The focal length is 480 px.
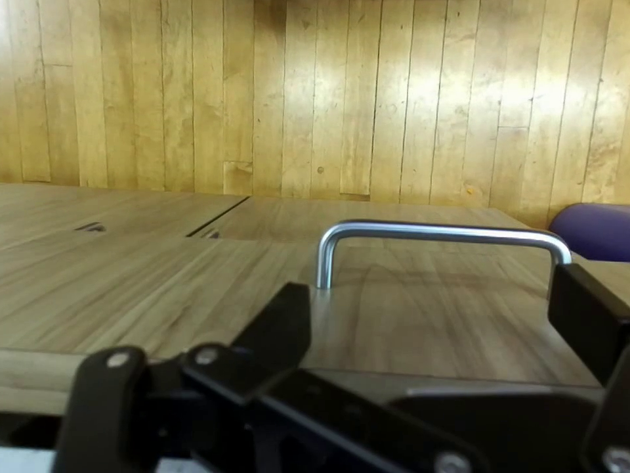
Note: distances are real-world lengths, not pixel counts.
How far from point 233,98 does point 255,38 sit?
0.378ft

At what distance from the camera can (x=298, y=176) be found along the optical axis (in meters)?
0.93

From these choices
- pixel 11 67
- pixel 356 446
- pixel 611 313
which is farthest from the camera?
pixel 11 67

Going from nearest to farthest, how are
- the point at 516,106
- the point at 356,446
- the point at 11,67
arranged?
the point at 356,446 → the point at 516,106 → the point at 11,67

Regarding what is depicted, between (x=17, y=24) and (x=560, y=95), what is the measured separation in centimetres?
101.8

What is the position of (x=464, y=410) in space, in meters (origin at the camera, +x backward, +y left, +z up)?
(-0.089, -0.028, -0.033)

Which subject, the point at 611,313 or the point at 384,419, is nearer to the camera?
the point at 384,419

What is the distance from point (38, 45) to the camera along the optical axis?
919mm

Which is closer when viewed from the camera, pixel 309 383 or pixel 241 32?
pixel 309 383

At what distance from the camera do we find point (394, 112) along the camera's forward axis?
0.89m

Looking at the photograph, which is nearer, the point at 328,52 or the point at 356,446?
the point at 356,446

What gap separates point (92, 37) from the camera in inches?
35.74

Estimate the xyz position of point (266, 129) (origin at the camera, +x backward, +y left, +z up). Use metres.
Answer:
(-0.916, 0.092, 0.204)

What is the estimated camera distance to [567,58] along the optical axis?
2.786ft

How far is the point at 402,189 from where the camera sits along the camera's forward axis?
0.92 metres

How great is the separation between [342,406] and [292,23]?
0.90 meters

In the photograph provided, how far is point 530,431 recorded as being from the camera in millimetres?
83

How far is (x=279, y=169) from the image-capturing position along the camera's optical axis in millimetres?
929

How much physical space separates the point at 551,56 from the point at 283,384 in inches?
37.17

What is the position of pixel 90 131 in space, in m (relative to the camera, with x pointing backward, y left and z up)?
(-0.944, 0.435, 0.203)

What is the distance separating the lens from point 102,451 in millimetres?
81

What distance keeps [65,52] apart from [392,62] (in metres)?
0.61

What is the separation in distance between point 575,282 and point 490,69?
82.7 cm
